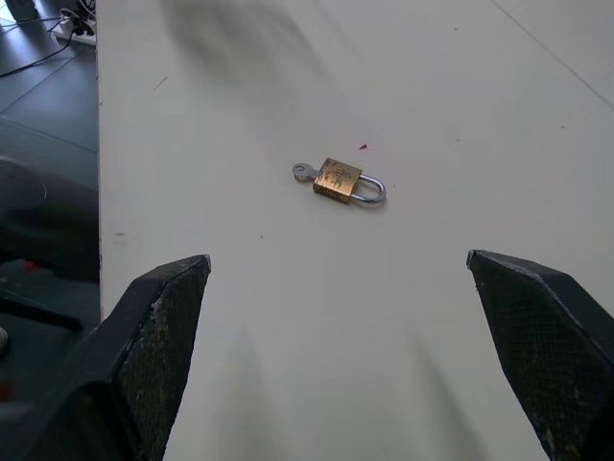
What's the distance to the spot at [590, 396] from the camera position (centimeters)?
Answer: The camera is 6cm from the spot at [590, 396].
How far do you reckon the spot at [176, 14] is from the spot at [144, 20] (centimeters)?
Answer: Just about 3cm.
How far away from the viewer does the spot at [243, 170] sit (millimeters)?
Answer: About 233mm.
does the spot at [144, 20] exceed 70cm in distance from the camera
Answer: No.
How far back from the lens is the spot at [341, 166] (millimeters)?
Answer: It's roughly 229mm from the lens.
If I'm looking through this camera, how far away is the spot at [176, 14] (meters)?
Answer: I'd say 0.33m.
